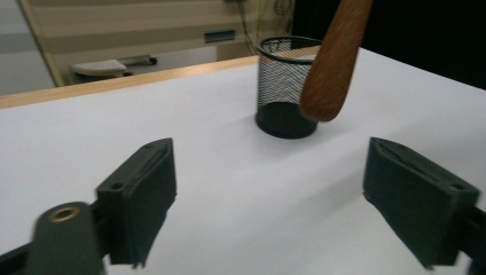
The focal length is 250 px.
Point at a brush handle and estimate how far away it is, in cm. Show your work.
Position in the image: (326, 85)
Opposite edges: (318, 51), (353, 63)
Size in the image = sqrt((353 - 318)**2 + (63 - 51)**2) = 37 px
Real size ~ 2.3 cm
Depth = focal length * real size / size in the image = 250 * 2.3 / 37 = 15.5 cm
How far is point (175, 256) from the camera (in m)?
0.176
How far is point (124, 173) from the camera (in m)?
0.072
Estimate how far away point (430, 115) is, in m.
0.362
